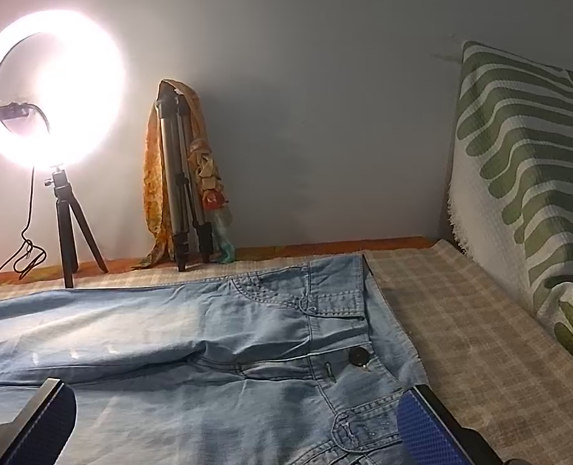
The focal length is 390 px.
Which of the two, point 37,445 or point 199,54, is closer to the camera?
point 37,445

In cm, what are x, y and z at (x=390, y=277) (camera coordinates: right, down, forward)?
(16.7, 6.9, 60.9)

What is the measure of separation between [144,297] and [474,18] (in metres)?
0.821

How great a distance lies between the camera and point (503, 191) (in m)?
0.614

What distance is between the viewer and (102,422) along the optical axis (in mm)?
324

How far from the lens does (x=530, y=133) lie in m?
0.563

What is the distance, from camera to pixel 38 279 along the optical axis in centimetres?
62.8

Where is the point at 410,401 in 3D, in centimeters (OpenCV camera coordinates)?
(3.8, 4.9, 10.4)

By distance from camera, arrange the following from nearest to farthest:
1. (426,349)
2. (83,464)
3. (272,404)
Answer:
(83,464) → (272,404) → (426,349)

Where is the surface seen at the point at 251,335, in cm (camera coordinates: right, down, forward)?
(-4.0, 12.2, 45.0)

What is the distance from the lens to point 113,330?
1.560 ft

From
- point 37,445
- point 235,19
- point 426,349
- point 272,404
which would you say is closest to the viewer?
point 37,445

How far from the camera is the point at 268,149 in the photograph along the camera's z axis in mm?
693

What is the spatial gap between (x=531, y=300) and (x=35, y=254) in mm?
893

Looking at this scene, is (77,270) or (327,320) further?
(77,270)

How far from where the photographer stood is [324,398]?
36.3 cm

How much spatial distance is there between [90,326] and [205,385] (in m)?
0.216

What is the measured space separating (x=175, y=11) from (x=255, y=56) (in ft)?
0.531

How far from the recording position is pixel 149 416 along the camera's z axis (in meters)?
0.337

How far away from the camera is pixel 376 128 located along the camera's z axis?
2.321ft

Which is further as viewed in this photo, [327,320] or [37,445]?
[327,320]

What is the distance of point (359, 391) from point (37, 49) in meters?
0.739

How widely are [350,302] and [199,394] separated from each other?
0.239 metres
